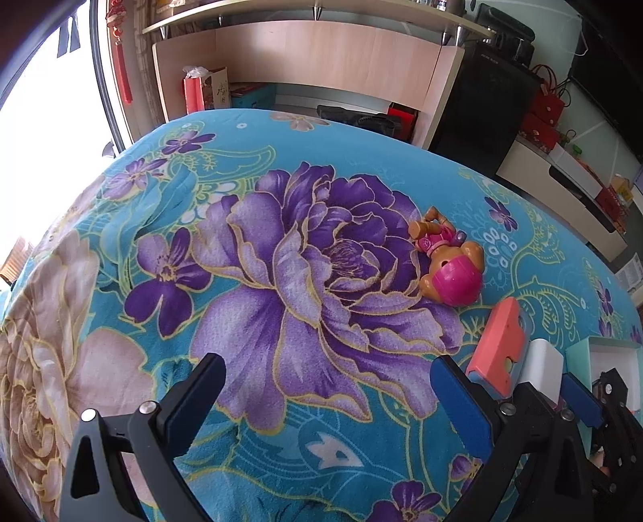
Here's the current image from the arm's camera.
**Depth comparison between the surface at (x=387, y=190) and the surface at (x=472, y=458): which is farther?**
The surface at (x=387, y=190)

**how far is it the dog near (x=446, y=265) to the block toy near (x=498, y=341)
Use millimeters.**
61 mm

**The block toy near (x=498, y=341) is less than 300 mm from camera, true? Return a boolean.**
True

